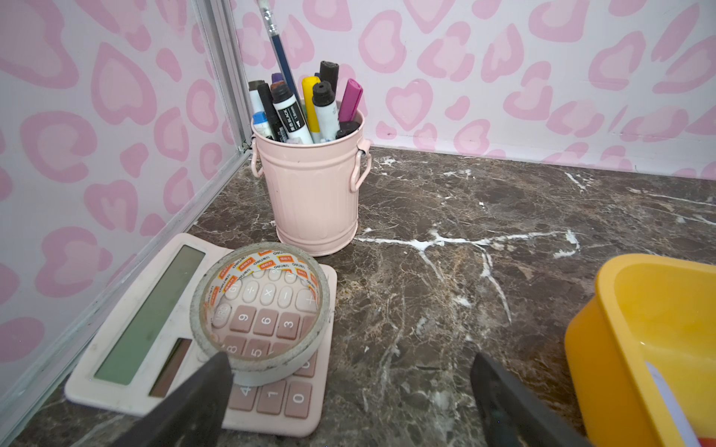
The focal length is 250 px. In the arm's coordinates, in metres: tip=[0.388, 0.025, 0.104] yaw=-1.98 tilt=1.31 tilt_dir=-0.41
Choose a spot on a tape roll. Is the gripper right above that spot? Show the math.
Tape roll: pixel (257, 371)
Spot straight below the gripper: (346, 428)
Offset right in the image ≈ -0.052 m
Offset up in the image ≈ 0.017 m
Image right, in the arm's axes = (cos(yaw), sin(yaw)) = (cos(-1.98), sin(-1.98)) = (-0.398, -0.917)
Image up, in the arm's axes = (-sin(yaw), cos(yaw)) = (0.917, -0.398)
Move = offset right × image right + offset up × image up = -0.052 × (-0.398, -0.917) + 0.017 × (0.917, -0.398) = (0.036, 0.041) m
Goal = tip + move = (0.388, 0.025) + (0.036, 0.041) = (0.424, 0.066) m
Length of the move = √(0.036² + 0.041²) = 0.055 m
Lined up (within 0.02 m)? 0.055 ≥ 0.02, so no
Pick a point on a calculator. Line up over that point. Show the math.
Calculator: pixel (143, 354)
Spot straight below the gripper: (346, 428)
Offset right in the image ≈ -0.131 m
Offset up in the image ≈ 0.030 m
Image right, in the arm's axes = (cos(yaw), sin(yaw)) = (cos(-1.98), sin(-1.98)) = (-0.398, -0.917)
Image up, in the arm's axes = (-sin(yaw), cos(yaw)) = (0.917, -0.398)
Move = offset right × image right + offset up × image up = -0.131 × (-0.398, -0.917) + 0.030 × (0.917, -0.398) = (0.080, 0.108) m
Goal = tip + move = (0.388, 0.025) + (0.080, 0.108) = (0.468, 0.133) m
Length of the move = √(0.080² + 0.108²) = 0.134 m
Lined up before the move (within 0.02 m)? 0.134 ≥ 0.02, so no
